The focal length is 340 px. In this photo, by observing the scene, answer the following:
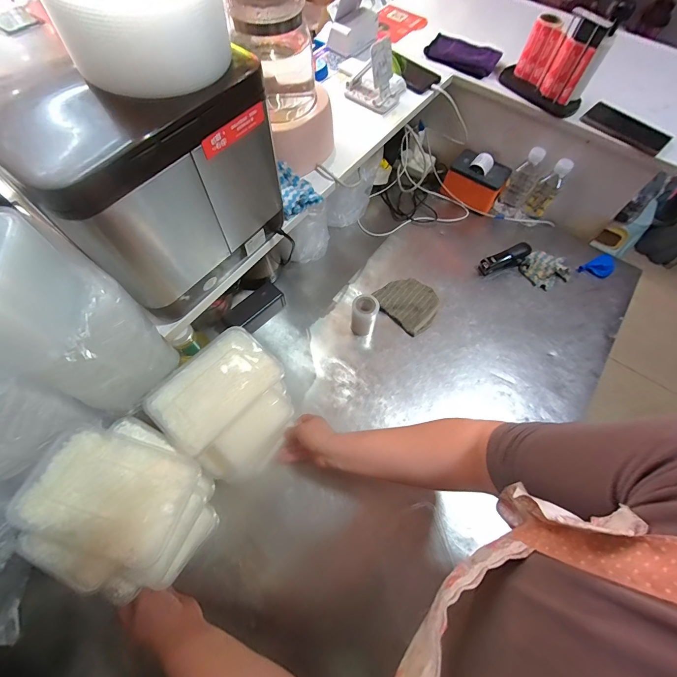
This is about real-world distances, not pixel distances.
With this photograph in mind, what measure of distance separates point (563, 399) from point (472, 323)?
0.228 m

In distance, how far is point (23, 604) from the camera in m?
0.510

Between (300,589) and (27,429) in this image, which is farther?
(300,589)

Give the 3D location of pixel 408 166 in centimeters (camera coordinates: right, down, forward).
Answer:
(18.3, -45.4, 88.7)

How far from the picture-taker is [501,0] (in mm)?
858

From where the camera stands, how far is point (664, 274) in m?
1.692

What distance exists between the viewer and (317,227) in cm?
72.4

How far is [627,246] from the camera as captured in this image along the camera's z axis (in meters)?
1.652

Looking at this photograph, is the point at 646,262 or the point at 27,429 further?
the point at 646,262

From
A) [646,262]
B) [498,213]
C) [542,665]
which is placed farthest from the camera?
[646,262]

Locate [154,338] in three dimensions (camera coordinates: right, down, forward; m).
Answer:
(-0.240, 0.000, 0.439)

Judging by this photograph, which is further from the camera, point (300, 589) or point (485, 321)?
point (485, 321)

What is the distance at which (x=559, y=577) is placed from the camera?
0.217 meters

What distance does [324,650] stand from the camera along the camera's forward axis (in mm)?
505

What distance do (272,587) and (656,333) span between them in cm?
194.3

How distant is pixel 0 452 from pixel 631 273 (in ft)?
3.844

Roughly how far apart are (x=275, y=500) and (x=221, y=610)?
0.169 meters

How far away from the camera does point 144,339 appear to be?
41.3 cm

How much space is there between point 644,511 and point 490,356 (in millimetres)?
529

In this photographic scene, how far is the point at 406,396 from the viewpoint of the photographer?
0.670 meters

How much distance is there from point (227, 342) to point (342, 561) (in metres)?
0.401

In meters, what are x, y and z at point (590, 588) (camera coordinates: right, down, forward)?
(0.149, 0.148, 0.199)

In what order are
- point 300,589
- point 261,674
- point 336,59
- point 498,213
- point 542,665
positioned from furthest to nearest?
point 498,213, point 336,59, point 300,589, point 261,674, point 542,665
